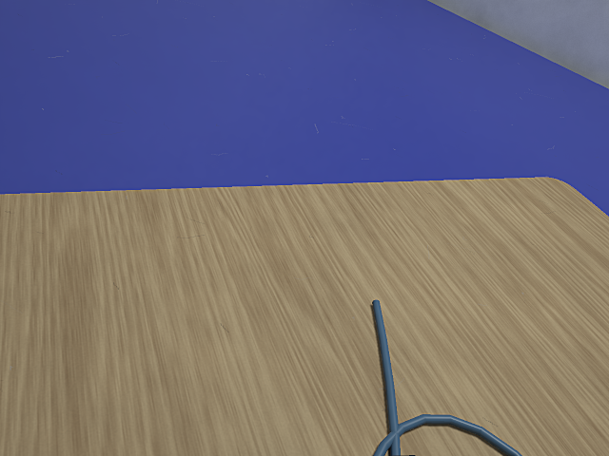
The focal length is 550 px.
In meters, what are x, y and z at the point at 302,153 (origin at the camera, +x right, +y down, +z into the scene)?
(-0.001, -0.046, 0.336)

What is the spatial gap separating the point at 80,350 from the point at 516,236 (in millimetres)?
232

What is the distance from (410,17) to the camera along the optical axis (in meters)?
0.653

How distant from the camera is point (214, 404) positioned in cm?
18.3

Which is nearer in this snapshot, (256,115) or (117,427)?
(117,427)

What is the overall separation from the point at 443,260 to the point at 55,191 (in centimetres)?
19.0

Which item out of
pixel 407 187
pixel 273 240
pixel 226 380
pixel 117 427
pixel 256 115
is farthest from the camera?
pixel 256 115

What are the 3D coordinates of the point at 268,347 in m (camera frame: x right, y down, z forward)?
(-0.013, 0.045, 0.207)

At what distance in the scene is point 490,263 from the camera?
28.2 cm

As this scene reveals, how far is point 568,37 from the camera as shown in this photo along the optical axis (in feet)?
2.047

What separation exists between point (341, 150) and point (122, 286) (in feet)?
0.588

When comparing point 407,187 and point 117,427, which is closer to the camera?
point 117,427

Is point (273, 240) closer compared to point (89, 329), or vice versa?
point (89, 329)

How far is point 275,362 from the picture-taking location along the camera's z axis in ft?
0.664

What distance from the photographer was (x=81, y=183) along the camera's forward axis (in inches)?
10.46

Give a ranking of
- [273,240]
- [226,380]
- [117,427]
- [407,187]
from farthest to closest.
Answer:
[407,187]
[273,240]
[226,380]
[117,427]

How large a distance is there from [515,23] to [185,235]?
1.905 ft

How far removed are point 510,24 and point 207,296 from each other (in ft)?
1.988

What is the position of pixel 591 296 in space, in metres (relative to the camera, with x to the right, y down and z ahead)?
(0.145, 0.035, 0.278)

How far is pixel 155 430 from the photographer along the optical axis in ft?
0.562

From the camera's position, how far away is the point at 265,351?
8.08 inches

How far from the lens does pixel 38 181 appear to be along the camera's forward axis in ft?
0.853

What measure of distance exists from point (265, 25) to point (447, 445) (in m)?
0.429
